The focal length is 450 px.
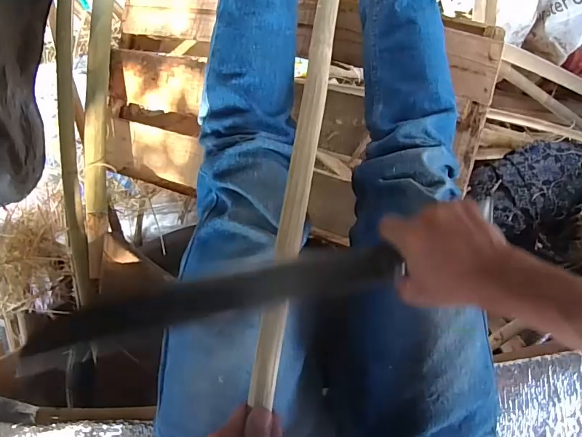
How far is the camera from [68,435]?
1.492 ft

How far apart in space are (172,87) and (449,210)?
490 millimetres

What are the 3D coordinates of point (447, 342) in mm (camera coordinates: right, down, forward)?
(142, 112, 378)

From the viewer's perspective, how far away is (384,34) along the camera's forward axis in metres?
0.489

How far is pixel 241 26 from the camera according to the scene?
1.471 ft

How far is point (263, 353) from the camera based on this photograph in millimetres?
324

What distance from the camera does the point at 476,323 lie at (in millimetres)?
400

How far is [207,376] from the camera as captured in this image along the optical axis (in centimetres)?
35.8

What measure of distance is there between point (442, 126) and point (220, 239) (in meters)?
0.262

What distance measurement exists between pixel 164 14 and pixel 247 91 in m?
0.323

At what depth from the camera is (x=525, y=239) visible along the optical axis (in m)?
0.760

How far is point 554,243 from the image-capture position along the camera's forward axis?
820 millimetres

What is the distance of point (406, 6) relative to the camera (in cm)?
47.3

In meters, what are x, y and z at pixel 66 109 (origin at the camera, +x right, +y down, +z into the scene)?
(-0.355, -0.171, 0.630)

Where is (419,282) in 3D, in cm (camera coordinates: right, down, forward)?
(10.2, 5.1, 34.2)
